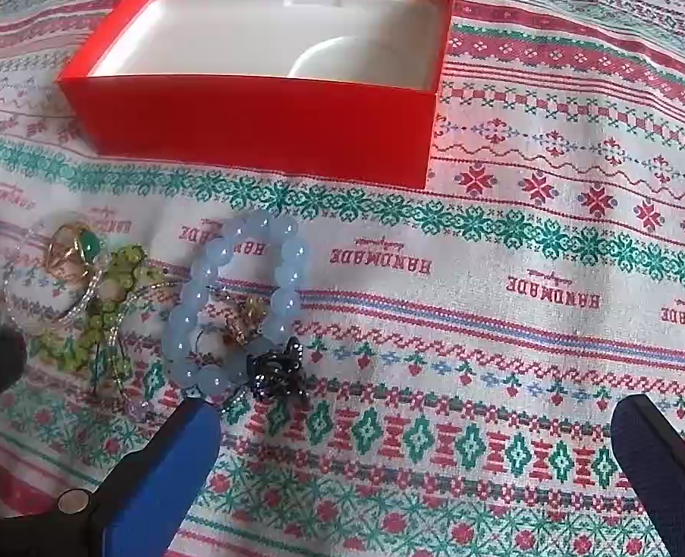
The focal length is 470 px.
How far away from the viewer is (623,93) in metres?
0.201

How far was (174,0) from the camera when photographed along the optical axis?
21.5cm

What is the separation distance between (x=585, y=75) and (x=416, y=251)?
0.471ft

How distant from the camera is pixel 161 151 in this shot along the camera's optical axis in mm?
209

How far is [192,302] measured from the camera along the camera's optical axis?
181mm

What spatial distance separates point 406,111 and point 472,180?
5.4 cm

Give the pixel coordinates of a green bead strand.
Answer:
(111, 294)

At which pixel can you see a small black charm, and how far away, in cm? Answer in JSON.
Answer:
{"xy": [280, 375], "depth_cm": 16.0}

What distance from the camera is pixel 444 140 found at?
0.207 m

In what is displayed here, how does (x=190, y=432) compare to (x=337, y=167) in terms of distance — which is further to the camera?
(x=337, y=167)

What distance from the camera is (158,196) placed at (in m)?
0.204

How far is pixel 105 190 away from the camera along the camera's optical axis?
21.2 centimetres

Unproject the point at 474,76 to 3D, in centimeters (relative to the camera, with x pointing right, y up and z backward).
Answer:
(6.7, 10.7, -22.3)

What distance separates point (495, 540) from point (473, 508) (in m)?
0.013

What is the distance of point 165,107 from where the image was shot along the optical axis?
17.9 cm

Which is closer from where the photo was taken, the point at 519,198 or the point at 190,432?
the point at 190,432

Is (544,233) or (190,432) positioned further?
(544,233)

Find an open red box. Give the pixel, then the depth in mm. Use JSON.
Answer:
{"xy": [263, 128], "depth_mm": 181}

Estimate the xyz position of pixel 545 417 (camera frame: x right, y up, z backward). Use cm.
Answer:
(7.1, -5.1, -15.1)

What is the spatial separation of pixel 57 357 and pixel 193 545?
3.91 inches

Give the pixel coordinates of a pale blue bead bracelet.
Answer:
(237,309)
